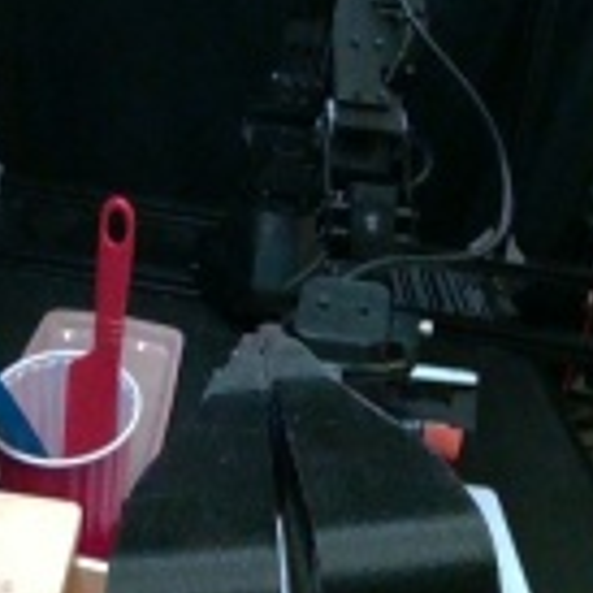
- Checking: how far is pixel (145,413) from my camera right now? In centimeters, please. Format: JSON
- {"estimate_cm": 58.9}
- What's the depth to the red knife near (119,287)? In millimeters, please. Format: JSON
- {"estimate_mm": 427}
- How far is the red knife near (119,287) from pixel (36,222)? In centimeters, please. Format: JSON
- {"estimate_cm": 45.1}
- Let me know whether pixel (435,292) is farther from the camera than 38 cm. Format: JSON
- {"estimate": true}
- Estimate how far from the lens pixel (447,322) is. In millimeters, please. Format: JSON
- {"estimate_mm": 769}
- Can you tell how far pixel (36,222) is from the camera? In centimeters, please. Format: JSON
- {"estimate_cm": 82.0}
